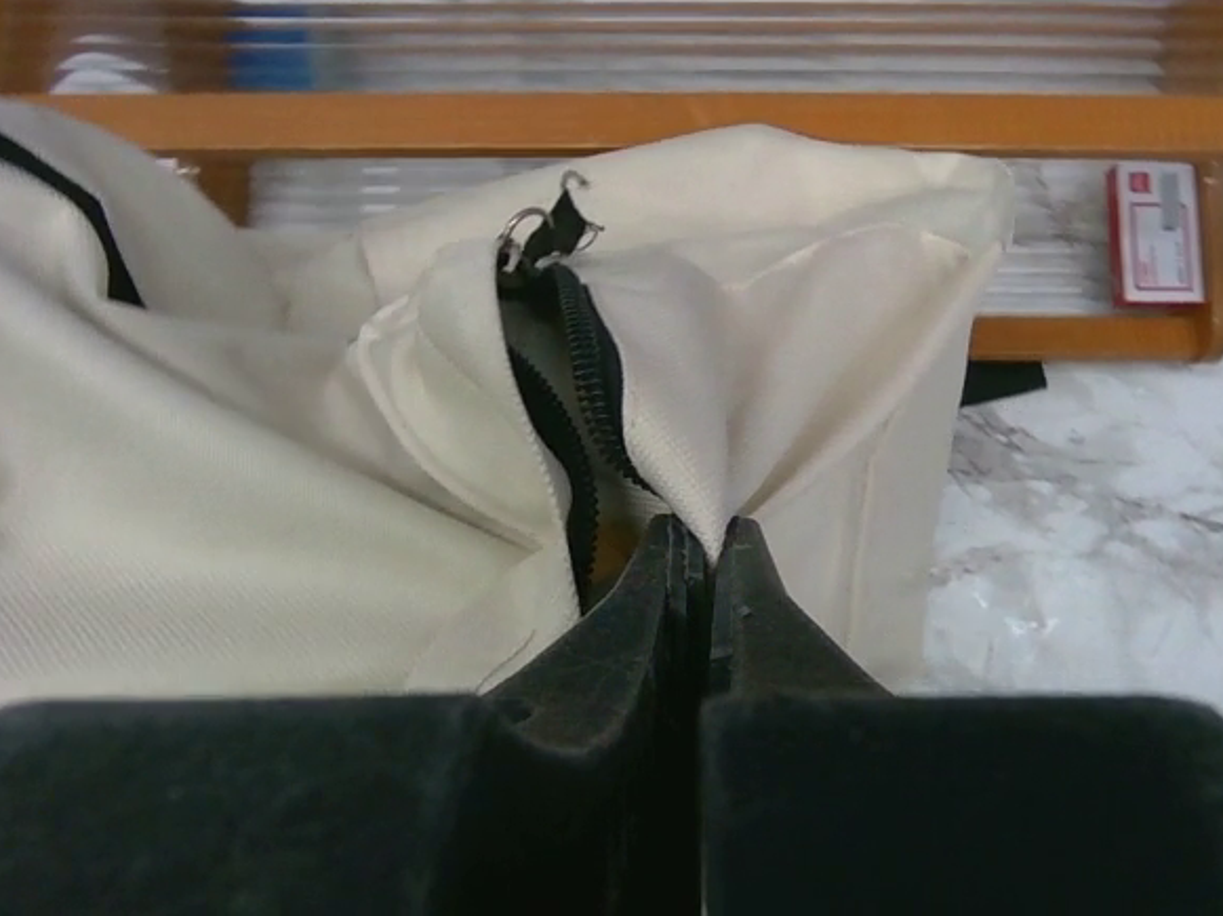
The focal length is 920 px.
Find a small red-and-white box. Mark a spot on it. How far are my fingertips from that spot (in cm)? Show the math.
Where the fingertips would meet: pixel (718, 532), depth ≈ 14.9 cm
Small red-and-white box: pixel (1154, 230), depth ≈ 42.8 cm
Forward = object depth - fingertip depth = 42.8 - 14.9 = 27.9 cm
Right of the fingertips ≈ 19.5 cm
Down from the fingertips ≈ -10.6 cm
Straight-line distance = sqrt(forward^2 + right^2 + down^2) = sqrt(27.9^2 + 19.5^2 + (-10.6)^2) = 35.7 cm
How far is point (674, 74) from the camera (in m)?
0.472
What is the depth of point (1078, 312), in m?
0.452
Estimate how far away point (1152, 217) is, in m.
0.429
